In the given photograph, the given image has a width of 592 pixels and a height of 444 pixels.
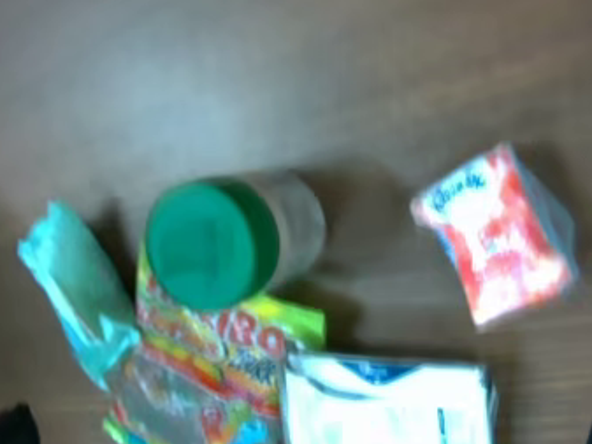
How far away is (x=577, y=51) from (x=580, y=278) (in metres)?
0.111

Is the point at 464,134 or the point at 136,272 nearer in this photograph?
the point at 464,134

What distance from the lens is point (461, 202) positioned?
27.1 centimetres

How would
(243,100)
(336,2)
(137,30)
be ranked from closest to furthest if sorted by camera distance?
(336,2), (243,100), (137,30)

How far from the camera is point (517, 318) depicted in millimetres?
298

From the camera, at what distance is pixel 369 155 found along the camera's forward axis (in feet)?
1.060

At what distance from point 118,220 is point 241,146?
0.117m

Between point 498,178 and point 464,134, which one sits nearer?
point 498,178

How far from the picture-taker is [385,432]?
31.0 centimetres

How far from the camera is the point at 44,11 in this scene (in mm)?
418

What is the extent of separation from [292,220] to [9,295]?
11.98 inches

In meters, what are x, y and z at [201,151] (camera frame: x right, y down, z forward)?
(-0.061, -0.046, 0.373)

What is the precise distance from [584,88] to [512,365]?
0.147 m

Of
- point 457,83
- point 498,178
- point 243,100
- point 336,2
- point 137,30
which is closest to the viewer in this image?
point 498,178

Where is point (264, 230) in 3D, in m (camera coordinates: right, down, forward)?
(-0.015, 0.004, 0.274)

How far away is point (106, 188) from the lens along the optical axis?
414 mm

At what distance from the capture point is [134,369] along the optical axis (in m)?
0.381

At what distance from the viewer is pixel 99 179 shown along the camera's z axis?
0.417m

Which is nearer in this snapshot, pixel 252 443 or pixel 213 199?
pixel 213 199

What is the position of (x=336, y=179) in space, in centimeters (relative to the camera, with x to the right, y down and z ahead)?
(2.4, -2.5, 33.4)

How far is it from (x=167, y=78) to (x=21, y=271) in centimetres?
21.3

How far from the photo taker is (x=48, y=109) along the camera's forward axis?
0.430 meters

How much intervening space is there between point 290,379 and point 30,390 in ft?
0.908
